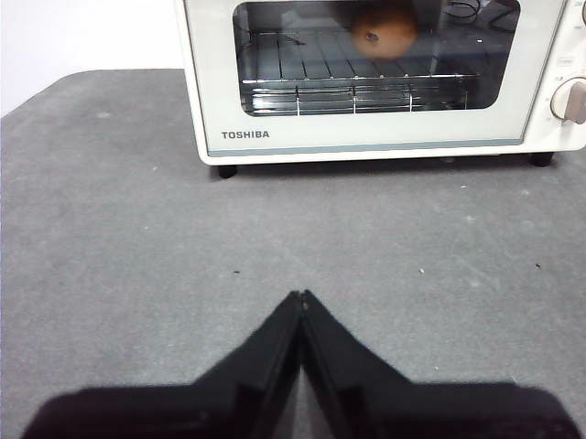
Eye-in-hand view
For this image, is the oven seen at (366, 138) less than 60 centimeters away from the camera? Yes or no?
Yes
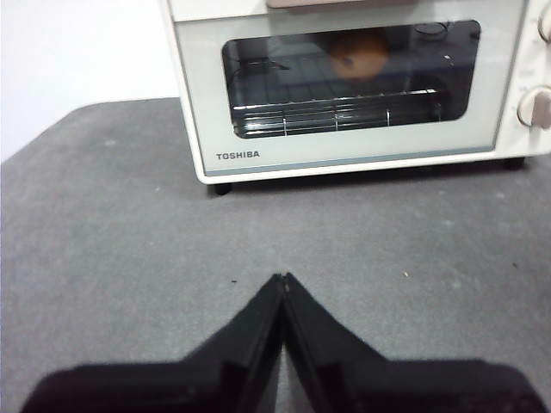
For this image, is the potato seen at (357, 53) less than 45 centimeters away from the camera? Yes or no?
Yes
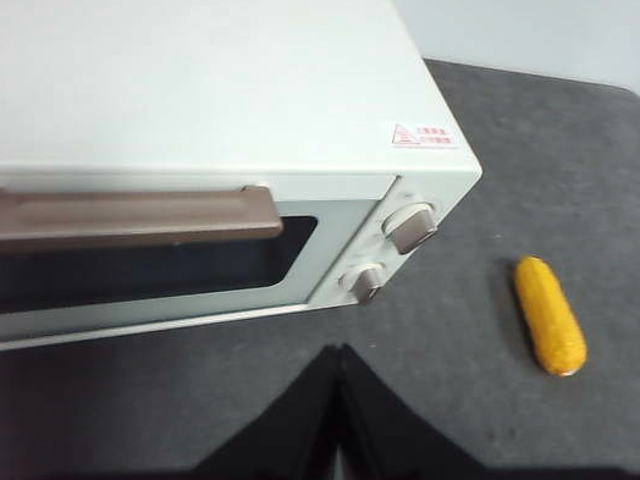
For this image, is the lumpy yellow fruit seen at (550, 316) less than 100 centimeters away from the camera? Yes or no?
Yes
